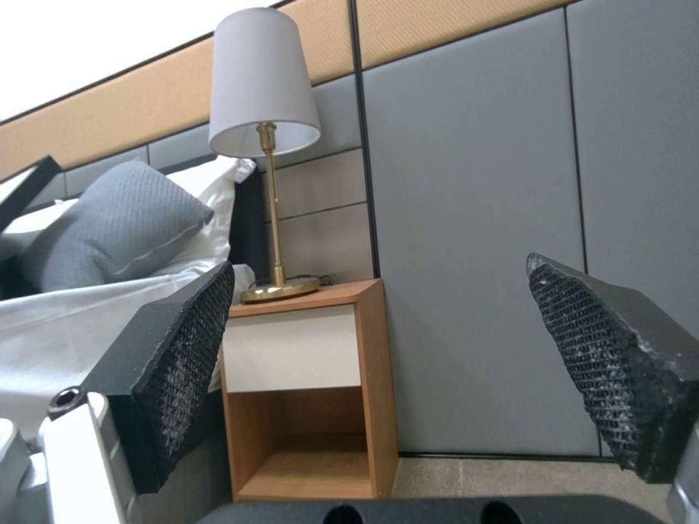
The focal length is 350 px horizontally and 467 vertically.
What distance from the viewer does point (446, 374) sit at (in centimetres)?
107.5

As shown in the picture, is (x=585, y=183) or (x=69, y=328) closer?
(x=69, y=328)

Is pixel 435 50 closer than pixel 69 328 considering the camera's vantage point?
No

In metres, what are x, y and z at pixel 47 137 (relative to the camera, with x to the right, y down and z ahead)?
(-1.228, -0.379, 1.420)

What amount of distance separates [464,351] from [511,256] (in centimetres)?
25.2

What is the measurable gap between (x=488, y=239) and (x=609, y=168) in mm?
302

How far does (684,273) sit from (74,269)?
4.582ft

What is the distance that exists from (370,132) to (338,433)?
71.4 centimetres

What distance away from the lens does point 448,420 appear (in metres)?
1.091

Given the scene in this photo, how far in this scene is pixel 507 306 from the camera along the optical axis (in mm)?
992

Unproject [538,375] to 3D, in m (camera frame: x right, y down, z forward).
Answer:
(0.540, 0.245, 1.004)

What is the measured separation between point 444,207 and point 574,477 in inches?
23.80

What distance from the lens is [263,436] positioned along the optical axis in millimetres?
1036

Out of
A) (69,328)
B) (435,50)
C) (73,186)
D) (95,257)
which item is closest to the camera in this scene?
(69,328)

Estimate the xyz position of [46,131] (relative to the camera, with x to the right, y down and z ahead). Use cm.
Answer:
(-123.3, -39.8, 141.8)

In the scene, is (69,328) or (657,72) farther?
(657,72)

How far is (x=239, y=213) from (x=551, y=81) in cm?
88.6

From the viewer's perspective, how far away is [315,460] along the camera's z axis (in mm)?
1029

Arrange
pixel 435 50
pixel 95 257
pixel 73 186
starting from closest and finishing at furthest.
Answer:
pixel 95 257, pixel 435 50, pixel 73 186

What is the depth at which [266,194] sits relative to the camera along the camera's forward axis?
3.663 ft

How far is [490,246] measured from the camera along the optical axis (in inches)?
38.27

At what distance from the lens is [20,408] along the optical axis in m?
0.502

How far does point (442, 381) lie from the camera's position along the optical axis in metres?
1.082
